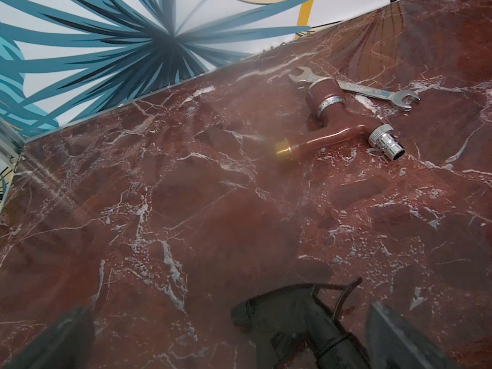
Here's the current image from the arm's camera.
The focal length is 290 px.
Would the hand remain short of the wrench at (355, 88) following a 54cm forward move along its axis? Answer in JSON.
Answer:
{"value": false}
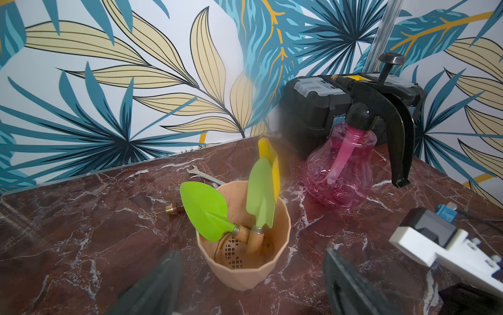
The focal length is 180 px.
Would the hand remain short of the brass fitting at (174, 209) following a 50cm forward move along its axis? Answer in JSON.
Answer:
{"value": false}
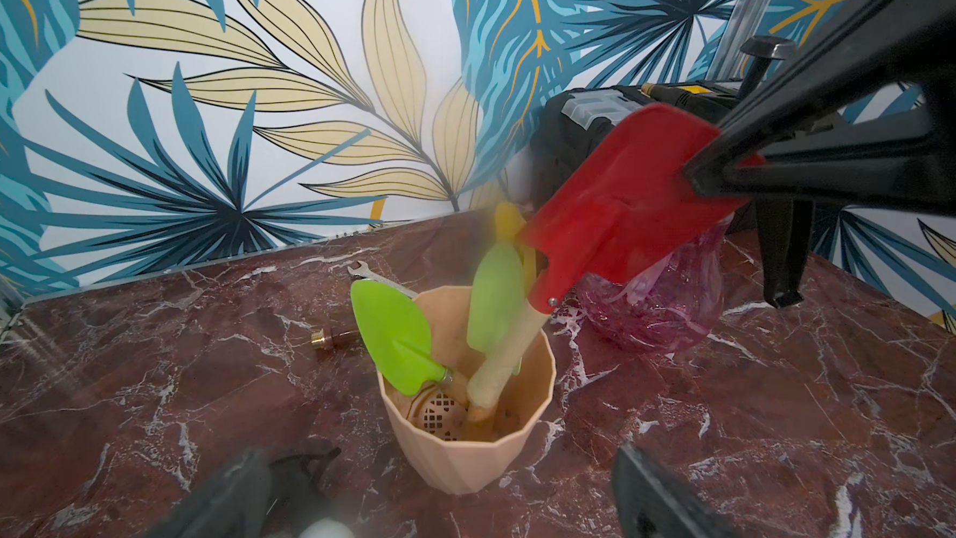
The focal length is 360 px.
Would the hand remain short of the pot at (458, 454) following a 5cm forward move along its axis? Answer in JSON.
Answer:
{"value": true}
